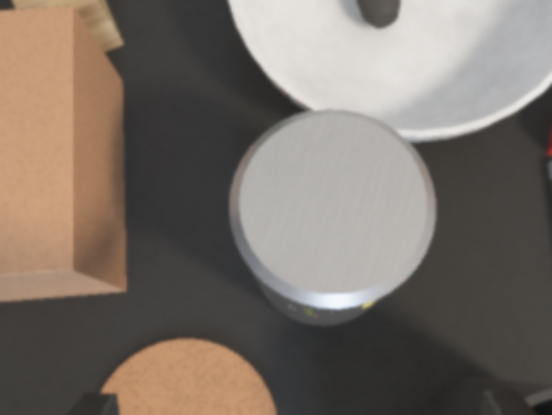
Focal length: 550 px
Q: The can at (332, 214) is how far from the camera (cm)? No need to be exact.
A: about 19 centimetres
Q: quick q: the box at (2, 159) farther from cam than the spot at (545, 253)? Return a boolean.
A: false
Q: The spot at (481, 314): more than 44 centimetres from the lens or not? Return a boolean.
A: false
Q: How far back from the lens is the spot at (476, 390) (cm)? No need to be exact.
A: about 23 centimetres
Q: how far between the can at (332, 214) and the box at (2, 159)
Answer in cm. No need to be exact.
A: about 15 centimetres
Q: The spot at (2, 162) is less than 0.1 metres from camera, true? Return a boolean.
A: false
